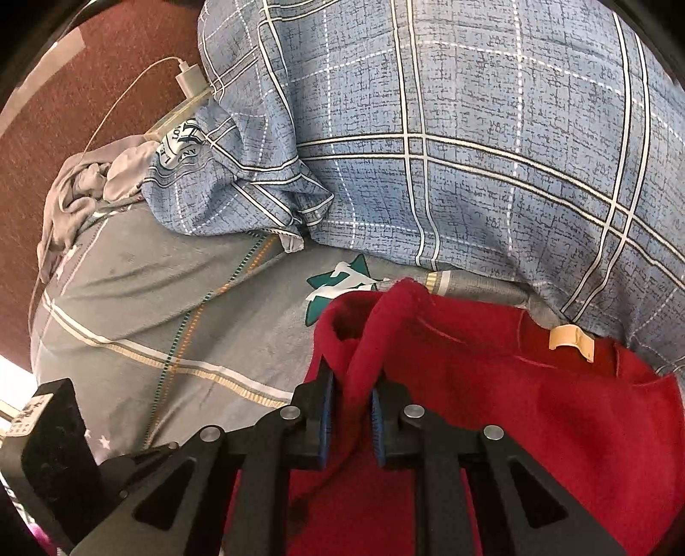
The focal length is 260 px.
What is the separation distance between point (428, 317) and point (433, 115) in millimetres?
133

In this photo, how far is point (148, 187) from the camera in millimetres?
205

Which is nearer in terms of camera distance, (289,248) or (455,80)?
(455,80)

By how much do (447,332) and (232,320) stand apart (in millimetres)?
198

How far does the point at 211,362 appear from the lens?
23.1 cm

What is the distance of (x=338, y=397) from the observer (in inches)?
3.98

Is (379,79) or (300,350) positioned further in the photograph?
(300,350)

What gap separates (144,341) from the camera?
7.81 inches

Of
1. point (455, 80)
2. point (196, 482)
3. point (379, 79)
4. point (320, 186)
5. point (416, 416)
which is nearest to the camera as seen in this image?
point (196, 482)

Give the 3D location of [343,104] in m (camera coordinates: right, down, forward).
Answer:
(-0.003, -0.148, 0.172)

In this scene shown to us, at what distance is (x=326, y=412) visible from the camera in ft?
0.27

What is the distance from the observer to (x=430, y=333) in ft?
0.55

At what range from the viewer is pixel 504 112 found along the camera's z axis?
10.6 cm

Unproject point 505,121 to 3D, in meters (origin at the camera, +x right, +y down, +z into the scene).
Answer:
(0.091, -0.099, 0.109)

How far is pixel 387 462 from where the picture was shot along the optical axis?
6.5cm

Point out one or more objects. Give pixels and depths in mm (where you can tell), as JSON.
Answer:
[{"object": "white charger", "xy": [191, 79]}, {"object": "red garment", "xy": [513, 406], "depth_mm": 122}, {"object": "cream neck label", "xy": [572, 337], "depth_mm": 137}, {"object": "blue plaid quilt", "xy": [471, 150], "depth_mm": 131}]

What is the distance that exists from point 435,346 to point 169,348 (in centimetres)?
23.4

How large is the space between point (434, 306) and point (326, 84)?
0.647ft
